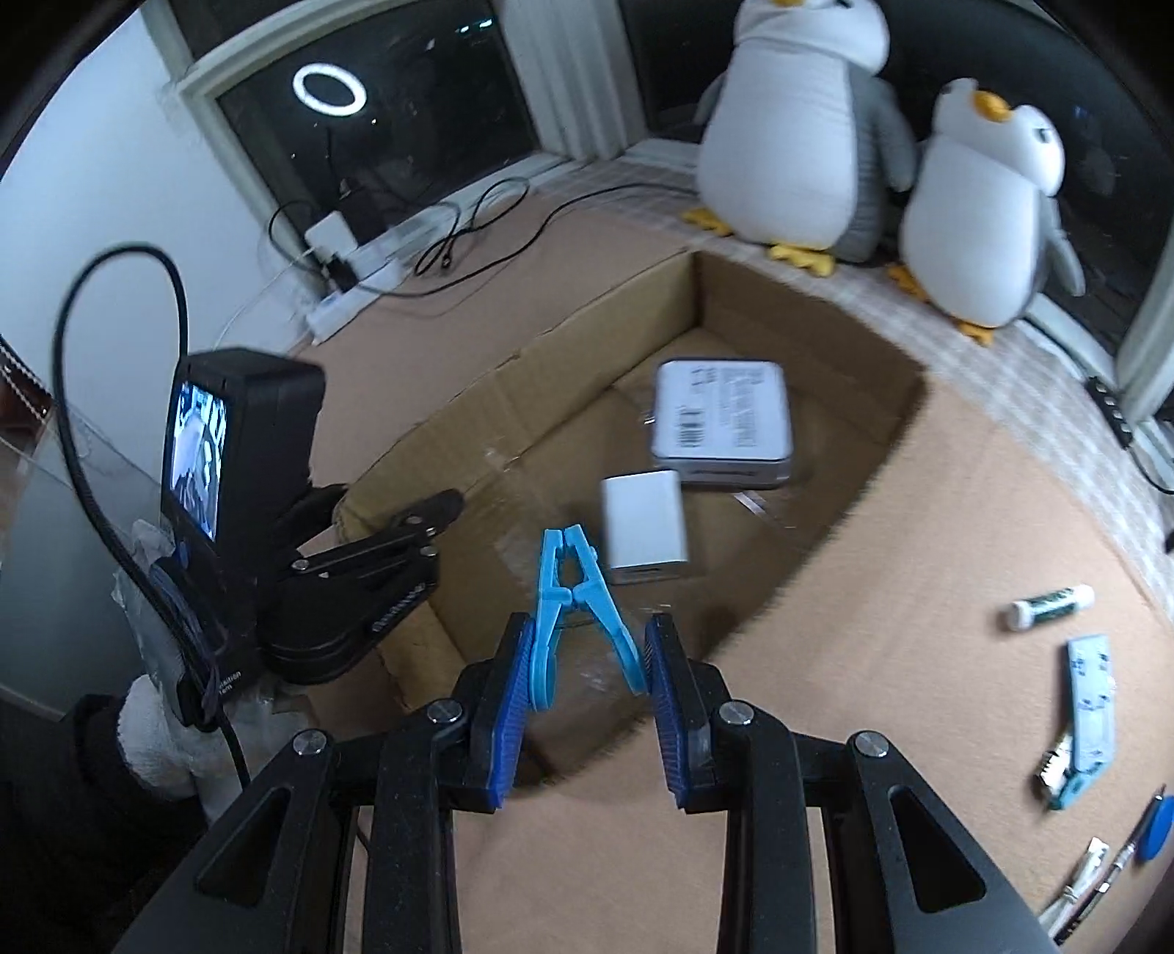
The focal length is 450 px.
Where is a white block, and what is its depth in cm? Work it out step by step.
Position in the image: (645, 524)
Edge pixels: (637, 473), (650, 580)
Size in the image = √((650 - 637)² + (580 - 473)²) = 108 px
Actual size ≈ 5.1 cm
Depth = focal length · actual size / size in the image = 450 · 5.1 / 108 = 21.2 cm
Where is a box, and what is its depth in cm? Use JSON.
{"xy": [513, 410], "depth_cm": 24.6}
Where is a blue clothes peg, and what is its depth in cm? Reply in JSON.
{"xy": [568, 595], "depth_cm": 12.0}
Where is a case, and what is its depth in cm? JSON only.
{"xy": [722, 423], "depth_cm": 21.4}
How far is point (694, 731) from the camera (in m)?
0.074
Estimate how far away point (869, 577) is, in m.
0.193
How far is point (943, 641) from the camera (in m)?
0.167
